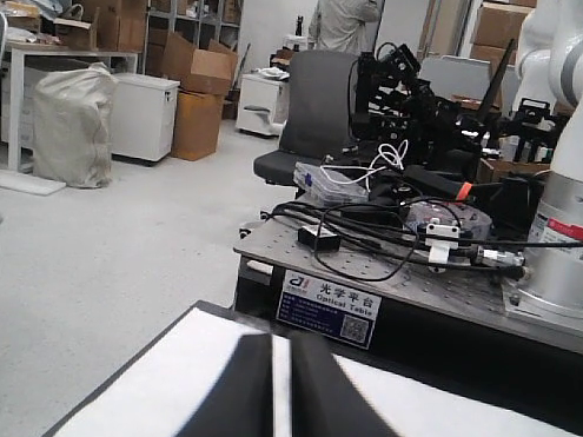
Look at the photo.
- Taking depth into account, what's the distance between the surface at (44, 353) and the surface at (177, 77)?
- About 365.6cm
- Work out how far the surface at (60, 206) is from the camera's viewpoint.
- About 317.6cm
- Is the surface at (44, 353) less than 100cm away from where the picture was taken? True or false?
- False
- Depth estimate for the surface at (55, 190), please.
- About 341.4cm
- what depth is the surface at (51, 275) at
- About 237.3cm
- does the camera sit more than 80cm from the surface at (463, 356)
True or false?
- False
